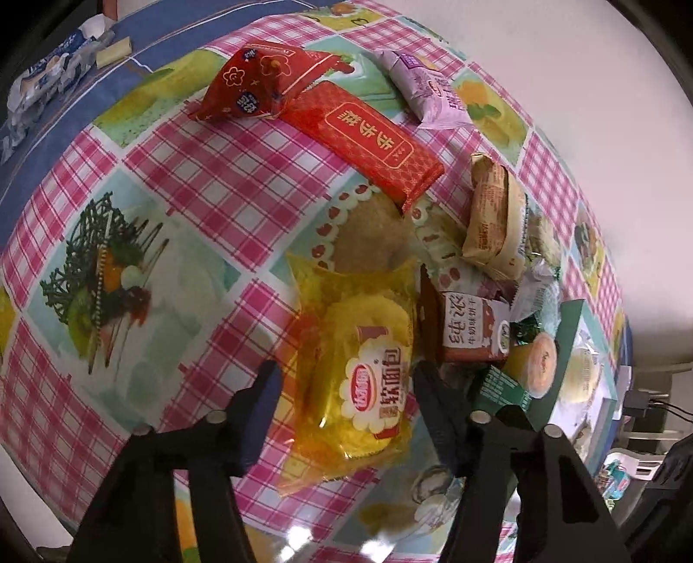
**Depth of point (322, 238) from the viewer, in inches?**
5.6 in

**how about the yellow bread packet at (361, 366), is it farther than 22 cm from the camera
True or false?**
false

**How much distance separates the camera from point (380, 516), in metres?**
0.132 m

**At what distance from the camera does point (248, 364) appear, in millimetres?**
122 mm

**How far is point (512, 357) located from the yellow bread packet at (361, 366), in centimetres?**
12.4 cm

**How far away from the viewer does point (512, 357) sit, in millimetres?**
156 mm

